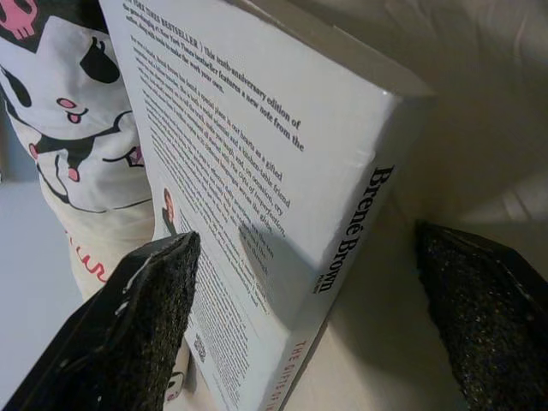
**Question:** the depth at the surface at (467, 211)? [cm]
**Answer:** 10 centimetres

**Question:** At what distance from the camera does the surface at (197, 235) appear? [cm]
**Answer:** 11 centimetres

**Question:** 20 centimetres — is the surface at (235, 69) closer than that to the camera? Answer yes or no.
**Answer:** yes

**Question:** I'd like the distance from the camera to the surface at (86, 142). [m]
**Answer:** 0.24 metres

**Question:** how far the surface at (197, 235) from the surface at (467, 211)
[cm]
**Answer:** 8 centimetres

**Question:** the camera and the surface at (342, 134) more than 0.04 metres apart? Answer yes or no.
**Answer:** yes

